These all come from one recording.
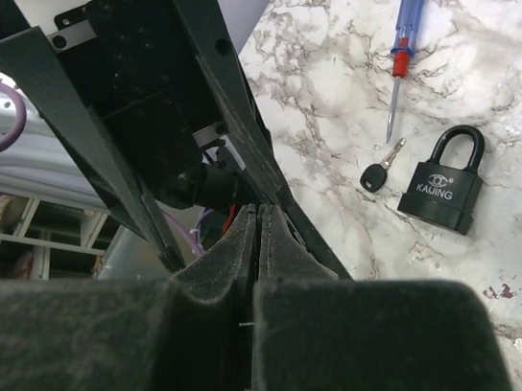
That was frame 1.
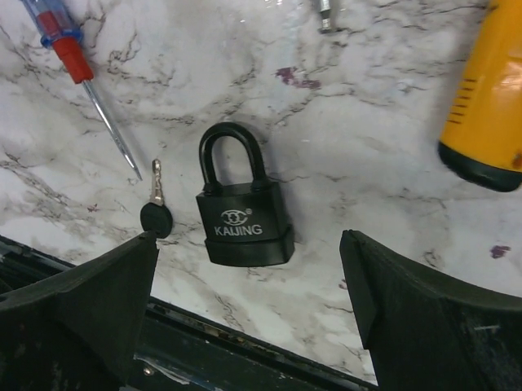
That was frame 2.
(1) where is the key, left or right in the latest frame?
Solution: Left.
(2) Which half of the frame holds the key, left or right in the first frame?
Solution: Right.
